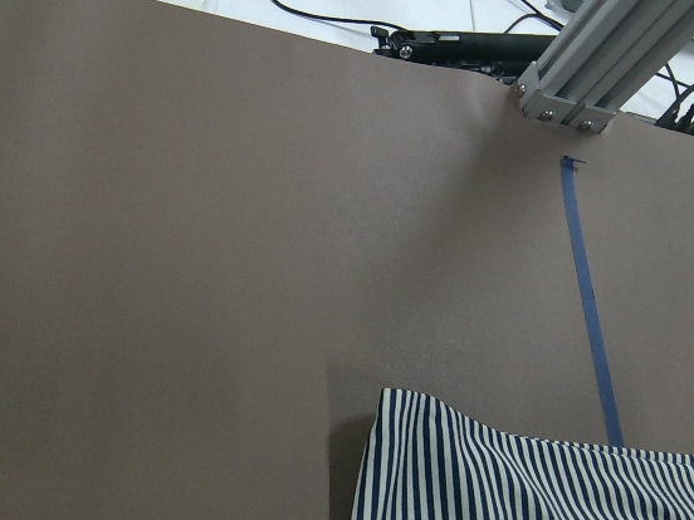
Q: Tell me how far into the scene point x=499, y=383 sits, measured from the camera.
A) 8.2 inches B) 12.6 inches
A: B) 12.6 inches
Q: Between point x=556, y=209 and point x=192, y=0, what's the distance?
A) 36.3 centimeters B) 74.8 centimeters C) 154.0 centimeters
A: A) 36.3 centimeters
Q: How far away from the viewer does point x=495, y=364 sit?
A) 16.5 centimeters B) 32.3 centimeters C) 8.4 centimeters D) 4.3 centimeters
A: B) 32.3 centimeters
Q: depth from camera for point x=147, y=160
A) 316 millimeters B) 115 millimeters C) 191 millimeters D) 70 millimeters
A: A) 316 millimeters
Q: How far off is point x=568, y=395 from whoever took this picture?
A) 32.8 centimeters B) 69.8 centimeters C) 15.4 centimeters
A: A) 32.8 centimeters
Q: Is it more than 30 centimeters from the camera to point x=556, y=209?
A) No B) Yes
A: B) Yes
